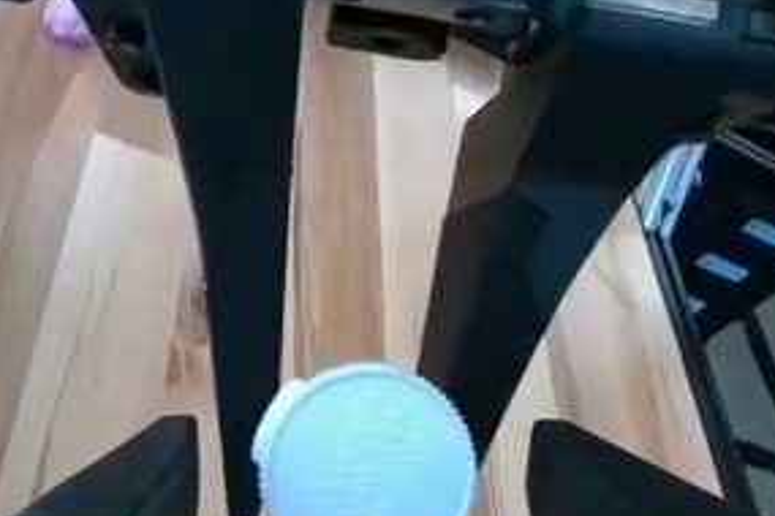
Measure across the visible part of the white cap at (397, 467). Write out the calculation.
True span: about 2.5 cm
Edges: (265, 495), (475, 451)
Apparent span = sqrt((475 - 265)^2 + (495 - 451)^2) = 215 px
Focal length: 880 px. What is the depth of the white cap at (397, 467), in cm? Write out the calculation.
Distance from the camera = focal length * true span / apparent span = 880 * 2.5 / 215 = 10.2 cm
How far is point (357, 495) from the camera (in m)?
0.102
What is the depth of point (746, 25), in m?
0.127
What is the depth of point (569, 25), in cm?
12.3
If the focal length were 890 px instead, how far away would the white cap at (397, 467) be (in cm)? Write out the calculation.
Distance from the camera = focal length * true span / apparent span = 890 * 2.5 / 215 = 10.3 cm
